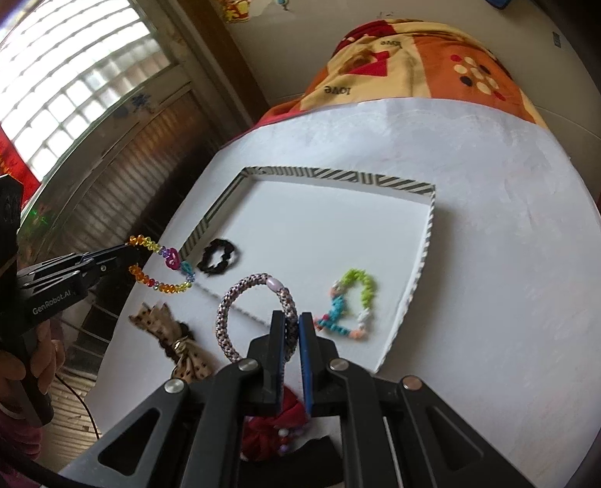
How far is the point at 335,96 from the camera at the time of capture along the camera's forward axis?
40.9cm

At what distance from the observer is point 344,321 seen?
23.4 centimetres

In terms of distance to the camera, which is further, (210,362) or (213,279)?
(213,279)

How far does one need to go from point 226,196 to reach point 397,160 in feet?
0.958

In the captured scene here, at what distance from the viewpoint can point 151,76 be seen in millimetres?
417

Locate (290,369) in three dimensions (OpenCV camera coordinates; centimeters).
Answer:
(-0.9, 13.1, 22.3)

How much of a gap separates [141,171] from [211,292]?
0.410 meters

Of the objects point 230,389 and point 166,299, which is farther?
point 166,299

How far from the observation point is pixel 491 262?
209mm

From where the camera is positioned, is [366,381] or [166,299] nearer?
[366,381]

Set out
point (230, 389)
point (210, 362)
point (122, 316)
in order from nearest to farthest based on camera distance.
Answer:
point (230, 389) < point (210, 362) < point (122, 316)

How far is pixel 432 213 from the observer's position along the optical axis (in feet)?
0.763

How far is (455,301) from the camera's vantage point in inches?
8.05

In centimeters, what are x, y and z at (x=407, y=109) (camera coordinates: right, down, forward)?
(18.1, -22.8, 32.2)

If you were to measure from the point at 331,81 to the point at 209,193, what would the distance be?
360mm

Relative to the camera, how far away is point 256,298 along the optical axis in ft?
0.944

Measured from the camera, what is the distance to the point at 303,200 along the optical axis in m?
0.361

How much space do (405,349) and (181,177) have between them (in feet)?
2.160

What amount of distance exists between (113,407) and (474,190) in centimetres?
68.6

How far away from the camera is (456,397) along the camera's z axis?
0.494 ft

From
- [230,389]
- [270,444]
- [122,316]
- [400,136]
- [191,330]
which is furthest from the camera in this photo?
[122,316]

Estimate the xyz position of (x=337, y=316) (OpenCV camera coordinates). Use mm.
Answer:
(39, 75, 237)

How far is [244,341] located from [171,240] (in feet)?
0.950
